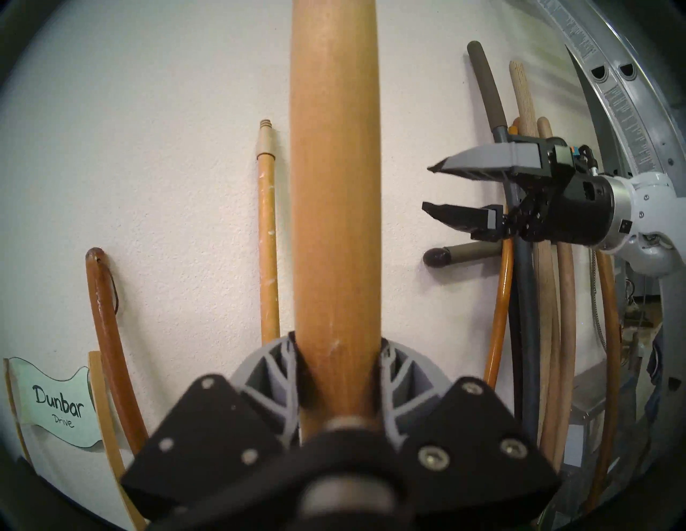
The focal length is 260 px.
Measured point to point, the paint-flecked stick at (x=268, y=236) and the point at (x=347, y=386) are 279 mm apart.
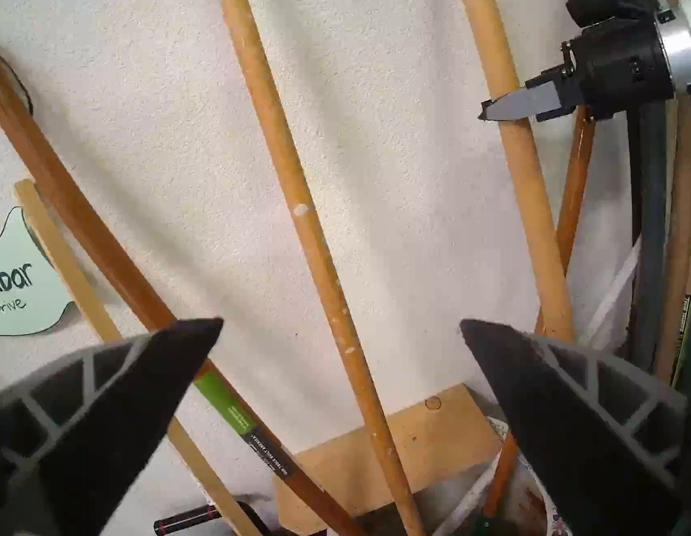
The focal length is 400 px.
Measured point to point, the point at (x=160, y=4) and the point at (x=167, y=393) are 401 mm apart.
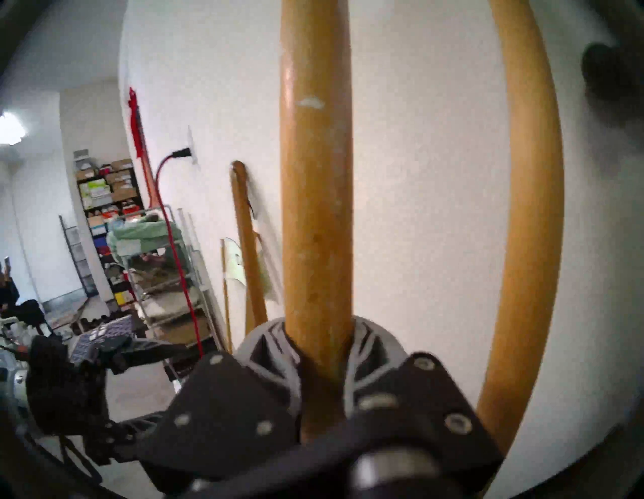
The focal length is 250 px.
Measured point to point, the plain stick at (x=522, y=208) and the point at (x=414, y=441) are 126 mm apart.
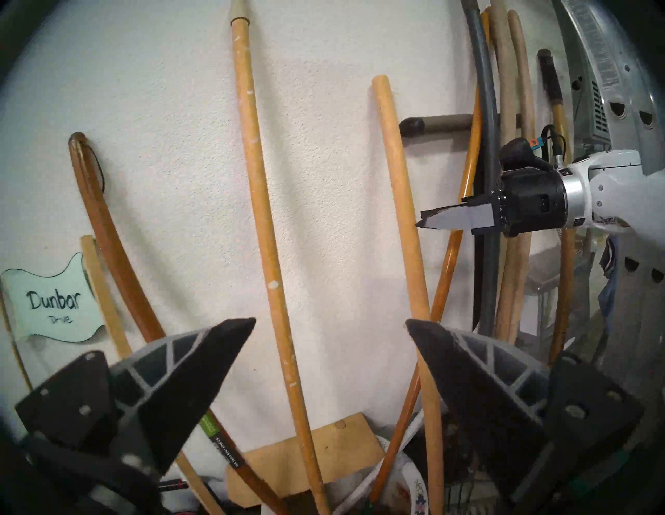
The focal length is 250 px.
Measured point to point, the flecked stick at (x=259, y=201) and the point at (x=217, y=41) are 267 mm apart.
